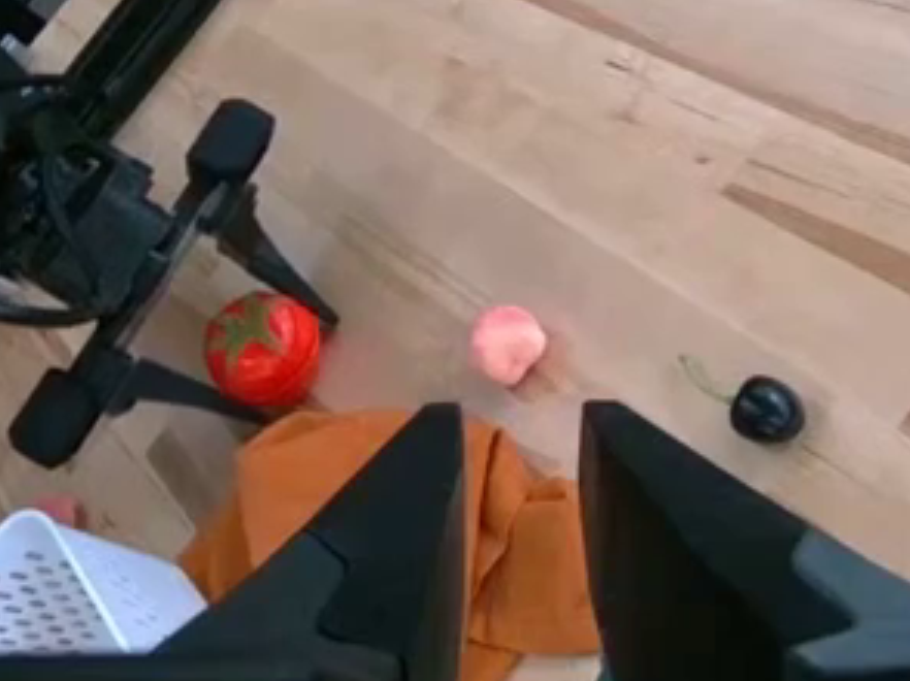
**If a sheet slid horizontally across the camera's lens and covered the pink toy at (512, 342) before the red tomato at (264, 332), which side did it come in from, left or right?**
right

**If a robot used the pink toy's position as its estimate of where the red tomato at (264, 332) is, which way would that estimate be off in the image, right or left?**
right

